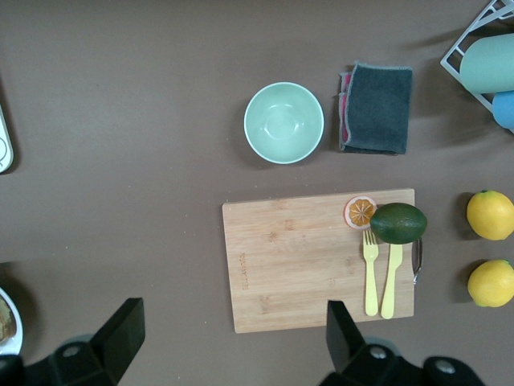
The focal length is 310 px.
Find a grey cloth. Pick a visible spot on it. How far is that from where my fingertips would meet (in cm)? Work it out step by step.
Where the fingertips would meet: at (238, 307), depth: about 16.4 cm
Grey cloth: at (375, 114), depth: about 50.1 cm
Ahead = object depth - fingertip depth = 50.1 - 16.4 = 33.7 cm
Right of the fingertips: about 19.9 cm
Down from the fingertips: about -18.9 cm
Straight-line distance = sqrt(ahead^2 + right^2 + down^2) = sqrt(33.7^2 + 19.9^2 + (-18.9)^2) = 43.5 cm
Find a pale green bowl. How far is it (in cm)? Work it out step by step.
Location: (284, 112)
Edge pixels: (283, 82), (283, 163)
Apparent span = 163 - 82 = 81 px
Actual span: about 12.0 cm
Depth = focal length * actual span / apparent span = 310 * 12.0 / 81 = 45.9 cm
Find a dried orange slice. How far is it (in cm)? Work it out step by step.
Location: (359, 209)
Edge pixels: (352, 227), (365, 196)
Apparent span = sqrt((365 - 352)^2 + (227 - 196)^2) = 34 px
Actual span: about 5.5 cm
Depth = focal length * actual span / apparent span = 310 * 5.5 / 34 = 50.1 cm
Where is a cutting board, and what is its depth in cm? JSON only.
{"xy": [295, 259], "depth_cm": 53.8}
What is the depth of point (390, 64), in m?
0.51
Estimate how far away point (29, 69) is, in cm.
49.0
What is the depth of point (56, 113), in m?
0.50
